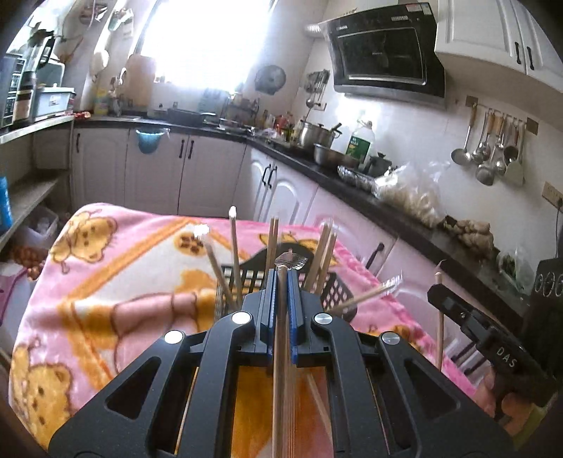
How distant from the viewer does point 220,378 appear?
0.158ft

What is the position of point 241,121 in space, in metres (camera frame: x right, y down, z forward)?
(-0.348, -0.899, 1.718)

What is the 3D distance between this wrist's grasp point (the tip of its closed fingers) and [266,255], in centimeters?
13.5

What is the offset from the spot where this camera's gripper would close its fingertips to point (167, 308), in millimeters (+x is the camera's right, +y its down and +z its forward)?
(-173, 92, 149)

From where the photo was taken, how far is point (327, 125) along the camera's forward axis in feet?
5.111

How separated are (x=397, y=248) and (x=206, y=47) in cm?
209.8

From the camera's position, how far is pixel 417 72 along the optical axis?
0.749 m

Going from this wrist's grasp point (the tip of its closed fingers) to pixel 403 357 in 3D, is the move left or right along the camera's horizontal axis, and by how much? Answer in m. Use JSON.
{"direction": "right", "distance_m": 0.041}

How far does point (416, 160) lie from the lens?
3.186ft

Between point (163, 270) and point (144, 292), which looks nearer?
point (144, 292)

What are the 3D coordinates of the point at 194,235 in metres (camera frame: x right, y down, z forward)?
(-0.210, 0.026, 0.495)

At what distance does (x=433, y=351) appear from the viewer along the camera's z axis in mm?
337

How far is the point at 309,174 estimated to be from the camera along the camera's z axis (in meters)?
0.858

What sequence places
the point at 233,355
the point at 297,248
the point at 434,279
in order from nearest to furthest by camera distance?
the point at 233,355, the point at 297,248, the point at 434,279

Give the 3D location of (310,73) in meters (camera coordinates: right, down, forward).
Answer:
(0.282, -1.457, 1.713)

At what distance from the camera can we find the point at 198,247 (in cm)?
46.1

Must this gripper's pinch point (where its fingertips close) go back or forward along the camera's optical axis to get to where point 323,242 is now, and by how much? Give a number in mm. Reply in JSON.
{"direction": "forward", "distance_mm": 157}

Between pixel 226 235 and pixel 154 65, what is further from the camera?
pixel 154 65

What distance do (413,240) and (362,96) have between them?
1.241 meters

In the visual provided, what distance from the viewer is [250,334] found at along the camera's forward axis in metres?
0.072

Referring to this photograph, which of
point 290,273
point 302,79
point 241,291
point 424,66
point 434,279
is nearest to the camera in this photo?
point 290,273

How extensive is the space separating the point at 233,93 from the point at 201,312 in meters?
1.871

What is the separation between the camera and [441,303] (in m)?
0.134

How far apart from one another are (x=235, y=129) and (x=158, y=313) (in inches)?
57.78

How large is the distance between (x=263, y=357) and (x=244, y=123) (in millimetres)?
1941

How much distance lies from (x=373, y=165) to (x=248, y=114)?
122.6 cm

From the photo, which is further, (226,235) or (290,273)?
(226,235)
